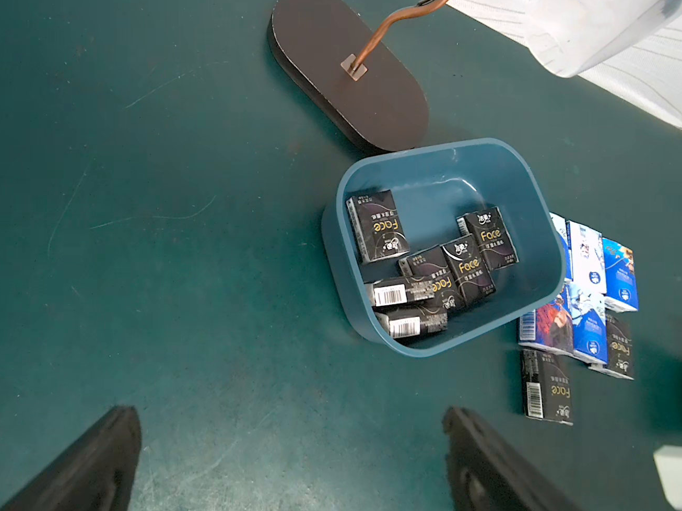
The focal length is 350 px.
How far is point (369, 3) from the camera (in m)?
0.443
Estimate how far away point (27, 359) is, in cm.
24.9
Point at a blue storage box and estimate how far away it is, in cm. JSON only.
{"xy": [445, 181], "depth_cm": 40.0}
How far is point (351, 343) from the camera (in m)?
0.324
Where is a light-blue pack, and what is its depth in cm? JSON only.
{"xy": [619, 265], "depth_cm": 42.6}
